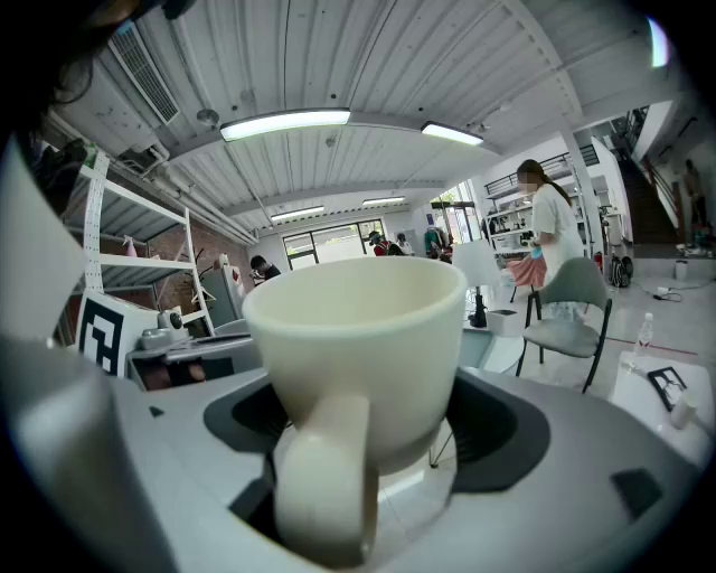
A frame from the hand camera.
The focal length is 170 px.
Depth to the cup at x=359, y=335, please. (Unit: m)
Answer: 0.041 metres
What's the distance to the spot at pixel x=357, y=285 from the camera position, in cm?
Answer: 10.3 centimetres
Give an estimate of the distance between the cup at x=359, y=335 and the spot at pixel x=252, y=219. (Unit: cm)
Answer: 479.4 centimetres
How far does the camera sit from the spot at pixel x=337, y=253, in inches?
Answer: 196.2 inches
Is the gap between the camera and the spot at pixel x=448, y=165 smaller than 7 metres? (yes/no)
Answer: yes
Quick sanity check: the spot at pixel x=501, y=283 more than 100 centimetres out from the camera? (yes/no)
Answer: yes
